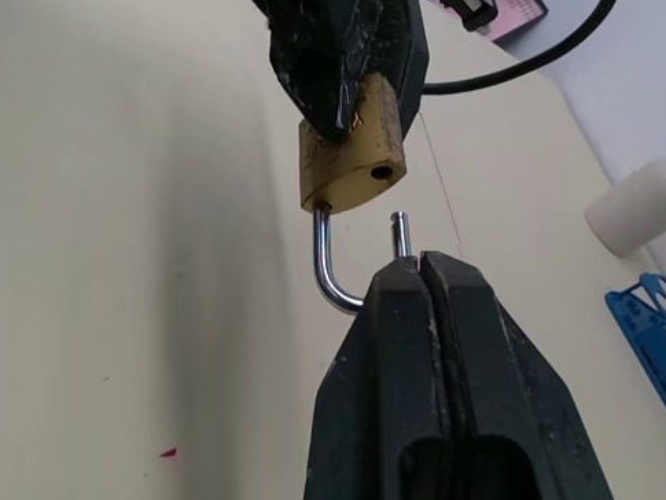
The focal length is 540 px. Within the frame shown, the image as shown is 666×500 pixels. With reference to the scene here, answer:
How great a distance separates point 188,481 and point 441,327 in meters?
0.179

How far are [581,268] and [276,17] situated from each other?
522mm

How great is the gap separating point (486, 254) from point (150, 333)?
29.4 centimetres

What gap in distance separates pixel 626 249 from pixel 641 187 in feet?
0.258

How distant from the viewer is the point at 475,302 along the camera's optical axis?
0.072 metres

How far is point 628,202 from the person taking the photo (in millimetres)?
607

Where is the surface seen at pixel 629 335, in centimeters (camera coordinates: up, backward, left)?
(-8.5, -52.1, -29.3)

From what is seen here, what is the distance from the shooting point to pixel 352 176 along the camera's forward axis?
109 mm

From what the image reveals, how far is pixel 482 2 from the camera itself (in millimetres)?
164

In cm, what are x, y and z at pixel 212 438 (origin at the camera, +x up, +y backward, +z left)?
(-7.8, -23.1, 5.0)

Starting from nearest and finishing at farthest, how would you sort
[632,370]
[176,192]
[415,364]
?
1. [415,364]
2. [176,192]
3. [632,370]

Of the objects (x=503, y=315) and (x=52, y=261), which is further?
(x=52, y=261)

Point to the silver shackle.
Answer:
(328, 272)

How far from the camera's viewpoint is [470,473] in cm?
6.1

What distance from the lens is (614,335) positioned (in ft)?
1.684

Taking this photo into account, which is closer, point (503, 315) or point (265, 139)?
point (503, 315)

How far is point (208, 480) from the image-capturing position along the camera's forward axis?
0.221 m

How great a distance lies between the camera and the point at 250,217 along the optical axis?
31.6 centimetres
